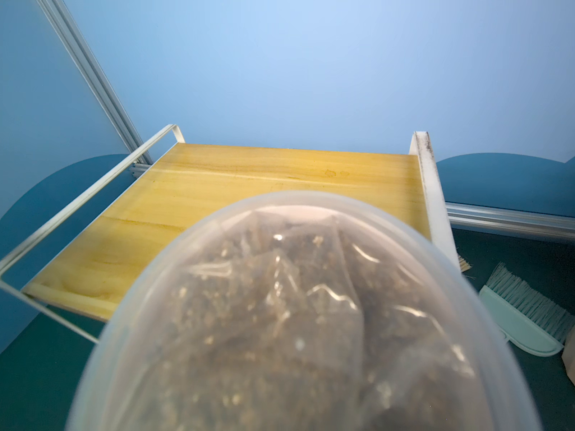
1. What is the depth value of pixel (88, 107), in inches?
24.1 in.
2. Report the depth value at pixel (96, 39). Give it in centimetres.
Maybe 54.6 cm.
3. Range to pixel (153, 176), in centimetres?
Estimated at 26.1 cm.
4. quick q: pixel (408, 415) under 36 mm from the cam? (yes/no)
No.
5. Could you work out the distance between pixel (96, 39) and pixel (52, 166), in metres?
Looks like 0.293 m.
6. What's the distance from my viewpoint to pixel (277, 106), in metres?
It's about 0.506 m away.
